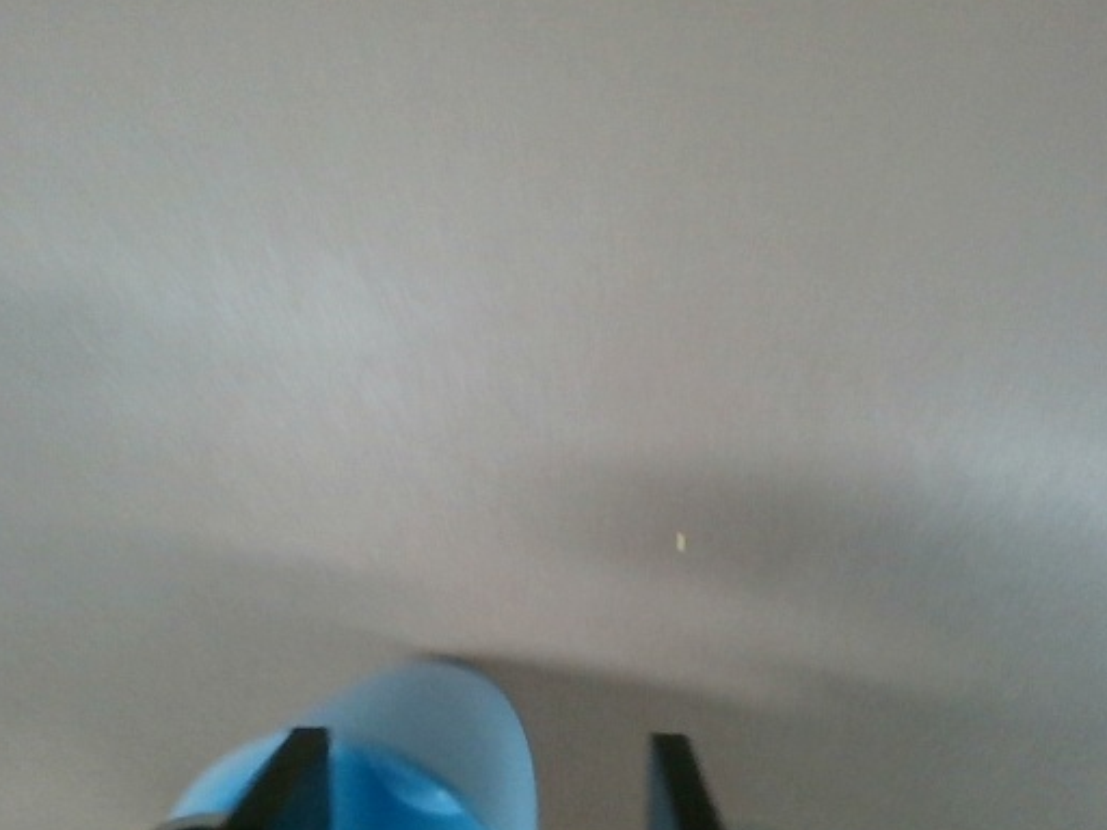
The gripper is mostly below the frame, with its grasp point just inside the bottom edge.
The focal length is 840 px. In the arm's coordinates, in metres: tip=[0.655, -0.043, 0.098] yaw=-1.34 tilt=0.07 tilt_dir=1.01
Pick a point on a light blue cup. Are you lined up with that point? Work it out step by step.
Light blue cup: at (429, 824)
Going straight down, the gripper lands at: (526, 671)
Offset right in the image: about -0.031 m
Offset up in the image: about -0.047 m
Image right, in the arm's axes = (cos(yaw), sin(yaw)) = (cos(-1.34), sin(-1.34)) = (0.229, -0.973)
Image up, in the arm's axes = (-sin(yaw), cos(yaw)) = (0.973, 0.229)
Move = offset right * image right + offset up * image up = -0.031 * (0.229, -0.973) + (-0.047) * (0.973, 0.229) = (-0.053, 0.019) m
Goal = tip + move = (0.655, -0.043) + (-0.053, 0.019) = (0.602, -0.024) m
Length of the move = sqrt((-0.053)^2 + 0.019^2) = 0.056 m
Lined up (within 0.02 m)? 0.056 >= 0.02, so no
